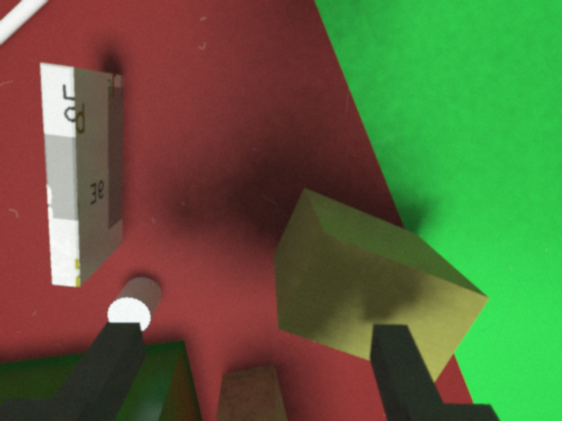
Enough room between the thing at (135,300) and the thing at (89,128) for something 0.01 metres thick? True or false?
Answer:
True.
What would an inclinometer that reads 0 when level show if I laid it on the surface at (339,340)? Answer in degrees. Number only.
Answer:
0
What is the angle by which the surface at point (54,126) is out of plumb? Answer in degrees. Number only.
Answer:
90
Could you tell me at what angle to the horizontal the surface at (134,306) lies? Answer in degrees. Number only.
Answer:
0
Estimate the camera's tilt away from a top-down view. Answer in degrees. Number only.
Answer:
17
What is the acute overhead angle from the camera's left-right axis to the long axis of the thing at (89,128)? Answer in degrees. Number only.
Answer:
83
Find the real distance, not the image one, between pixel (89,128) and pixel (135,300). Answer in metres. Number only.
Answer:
0.09
